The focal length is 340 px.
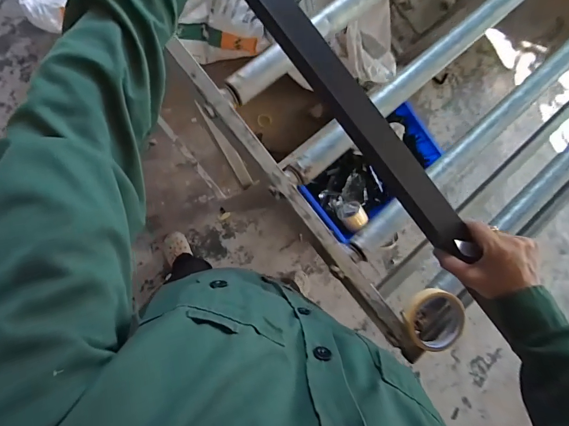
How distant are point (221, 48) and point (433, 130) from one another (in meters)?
1.05

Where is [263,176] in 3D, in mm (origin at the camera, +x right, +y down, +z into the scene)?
(-31, -54, 502)

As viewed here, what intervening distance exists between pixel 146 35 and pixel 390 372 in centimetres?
35.9

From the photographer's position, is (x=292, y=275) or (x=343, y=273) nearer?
(x=343, y=273)

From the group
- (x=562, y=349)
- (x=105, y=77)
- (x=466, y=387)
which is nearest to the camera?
(x=105, y=77)

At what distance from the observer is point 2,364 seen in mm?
135

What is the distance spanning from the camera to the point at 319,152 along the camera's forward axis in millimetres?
501

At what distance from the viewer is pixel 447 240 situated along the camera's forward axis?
1.425ft

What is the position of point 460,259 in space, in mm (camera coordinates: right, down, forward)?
(216, 58, 440)

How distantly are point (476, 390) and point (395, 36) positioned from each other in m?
1.68

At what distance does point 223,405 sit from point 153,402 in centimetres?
4.0

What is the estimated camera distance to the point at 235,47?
4.253 feet

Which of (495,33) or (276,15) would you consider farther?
(495,33)

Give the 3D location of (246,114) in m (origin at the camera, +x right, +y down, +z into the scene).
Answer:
(-0.159, -0.400, 1.393)

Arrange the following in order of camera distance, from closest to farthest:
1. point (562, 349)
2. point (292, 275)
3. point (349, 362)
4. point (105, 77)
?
point (105, 77) → point (349, 362) → point (562, 349) → point (292, 275)

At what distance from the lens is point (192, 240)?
1388 mm

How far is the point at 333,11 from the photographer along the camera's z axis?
52.4 cm

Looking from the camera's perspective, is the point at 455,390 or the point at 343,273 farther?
the point at 455,390

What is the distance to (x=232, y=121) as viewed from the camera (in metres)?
0.48

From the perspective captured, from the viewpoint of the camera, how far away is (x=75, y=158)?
222 millimetres

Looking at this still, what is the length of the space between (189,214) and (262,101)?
0.54m

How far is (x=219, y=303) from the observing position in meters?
0.25

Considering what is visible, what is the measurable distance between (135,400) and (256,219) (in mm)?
1291
